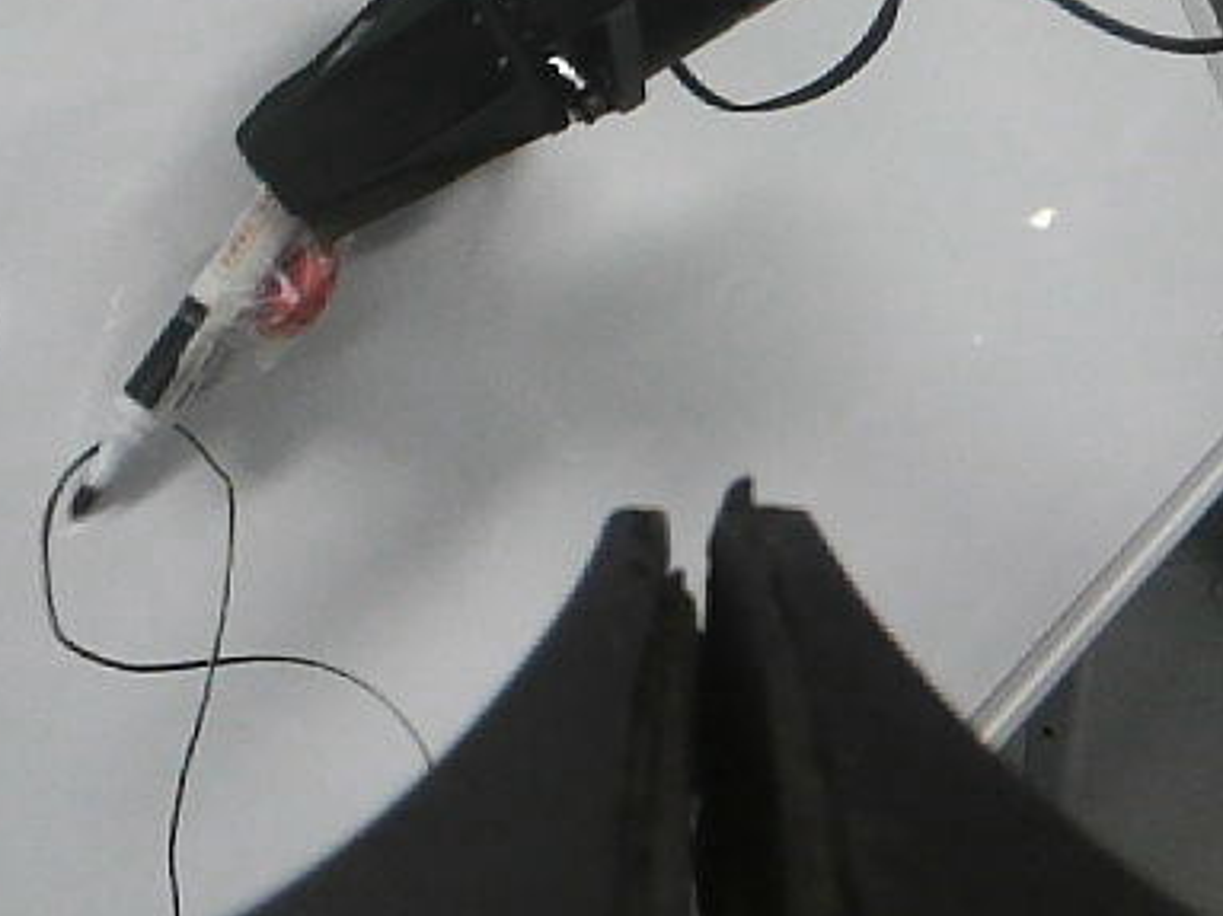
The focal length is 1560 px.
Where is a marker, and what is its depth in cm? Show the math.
Pixel: (180, 365)
Edges: (74, 518), (283, 208)
Size in pixels = √((283 - 74)² + (518 - 208)²) = 374 px
Actual size ≈ 9.1 cm
Depth = focal length × actual size / size in pixels = 1560 × 9.1 / 374 = 38.0 cm
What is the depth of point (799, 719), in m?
0.091
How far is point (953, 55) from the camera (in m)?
0.632
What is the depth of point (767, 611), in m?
0.107
